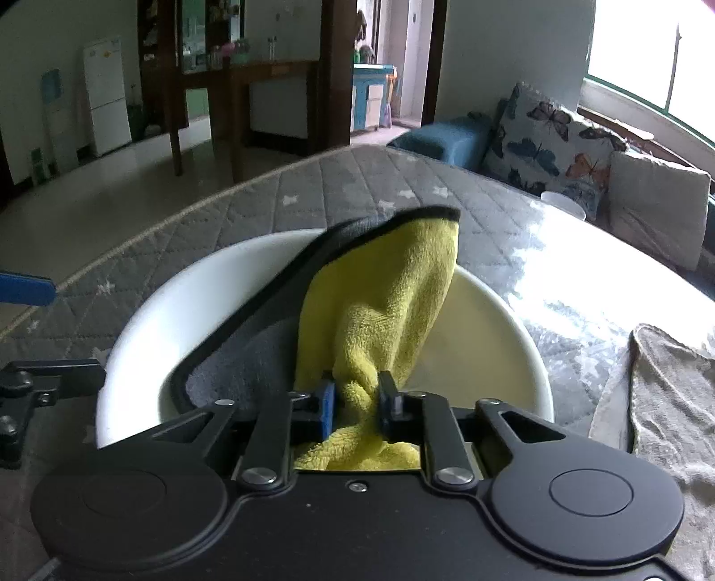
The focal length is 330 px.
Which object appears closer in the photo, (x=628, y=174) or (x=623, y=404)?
(x=623, y=404)

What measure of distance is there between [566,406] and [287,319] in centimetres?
18.9

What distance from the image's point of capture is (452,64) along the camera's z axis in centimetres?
144.2

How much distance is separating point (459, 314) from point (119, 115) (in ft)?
13.816

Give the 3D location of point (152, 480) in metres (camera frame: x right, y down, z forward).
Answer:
(-0.038, 0.034, 0.047)

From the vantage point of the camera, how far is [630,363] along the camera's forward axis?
0.203m

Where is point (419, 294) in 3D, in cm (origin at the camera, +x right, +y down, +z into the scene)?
(2.9, -0.1, 15.4)

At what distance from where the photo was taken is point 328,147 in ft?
7.271

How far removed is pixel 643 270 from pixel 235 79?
187.7 cm

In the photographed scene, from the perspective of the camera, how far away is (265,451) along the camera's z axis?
0.063m

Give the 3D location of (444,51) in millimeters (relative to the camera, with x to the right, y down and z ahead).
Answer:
(476, -1336, 1418)

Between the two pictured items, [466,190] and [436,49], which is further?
[436,49]

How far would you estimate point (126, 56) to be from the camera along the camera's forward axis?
8.051ft

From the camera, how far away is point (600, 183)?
3.729 feet

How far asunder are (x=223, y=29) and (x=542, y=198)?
3043 millimetres

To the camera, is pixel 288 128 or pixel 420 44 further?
pixel 420 44

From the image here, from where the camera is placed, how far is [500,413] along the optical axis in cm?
7.9

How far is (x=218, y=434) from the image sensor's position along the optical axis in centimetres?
6.9

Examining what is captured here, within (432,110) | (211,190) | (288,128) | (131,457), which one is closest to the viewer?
(131,457)

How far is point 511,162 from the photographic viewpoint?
1.301m

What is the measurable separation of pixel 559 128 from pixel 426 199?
125.8 centimetres

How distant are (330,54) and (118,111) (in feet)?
8.839

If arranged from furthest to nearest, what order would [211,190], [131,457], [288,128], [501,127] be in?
1. [288,128]
2. [211,190]
3. [501,127]
4. [131,457]
